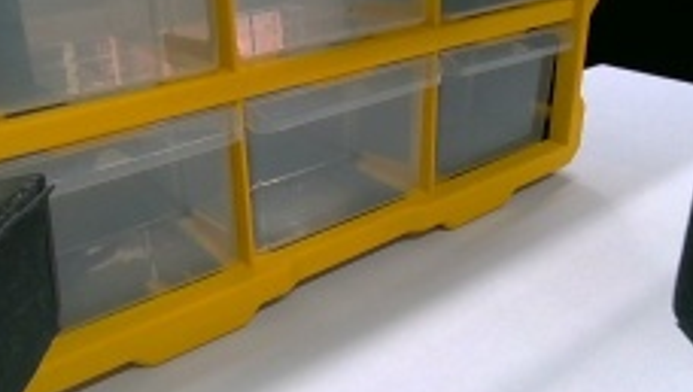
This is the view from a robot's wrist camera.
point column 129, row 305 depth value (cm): 28.1
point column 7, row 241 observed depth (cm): 7.5
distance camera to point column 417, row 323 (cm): 31.5
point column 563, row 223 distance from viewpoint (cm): 40.4
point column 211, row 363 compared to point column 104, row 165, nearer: point column 104, row 165
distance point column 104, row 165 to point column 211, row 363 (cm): 10.2
